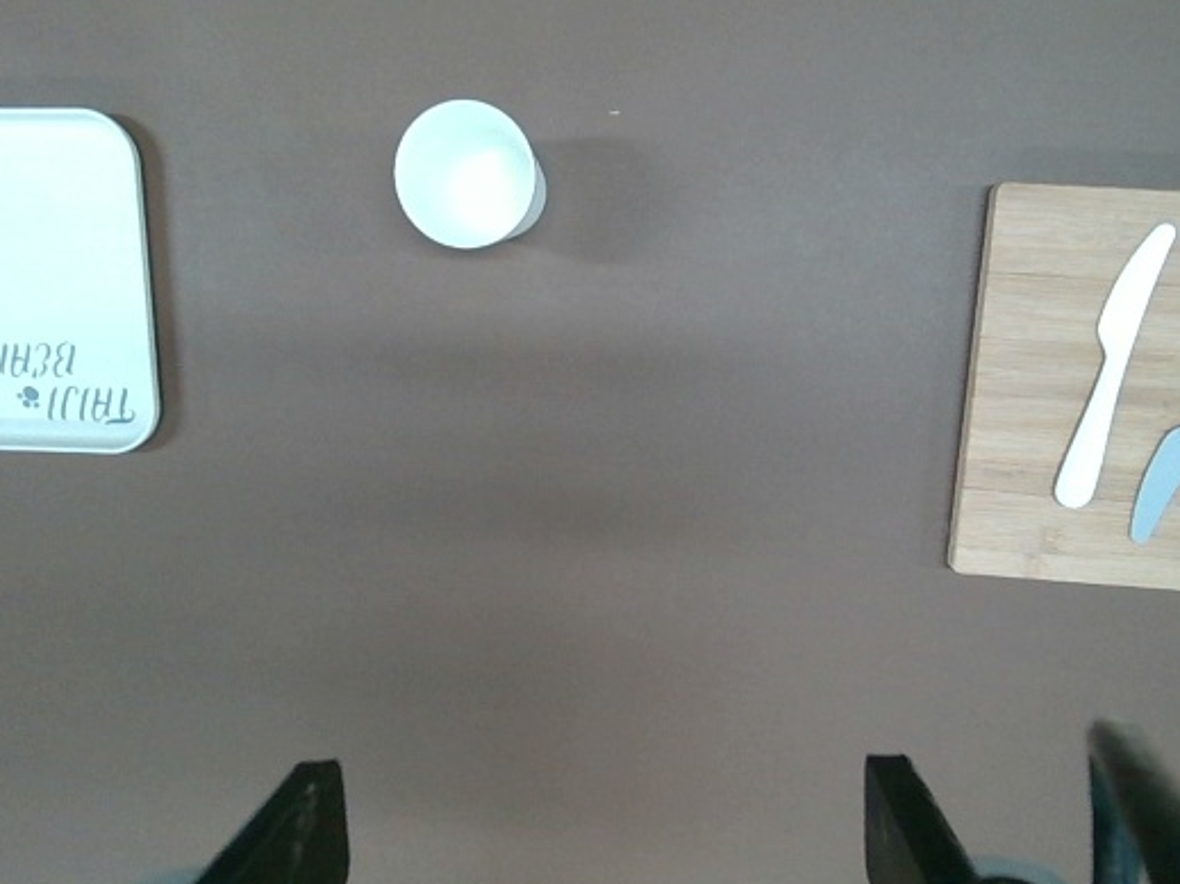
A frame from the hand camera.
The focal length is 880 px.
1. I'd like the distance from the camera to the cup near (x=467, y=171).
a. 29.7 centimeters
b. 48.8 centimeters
b.
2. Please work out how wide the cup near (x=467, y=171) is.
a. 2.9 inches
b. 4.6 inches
a.
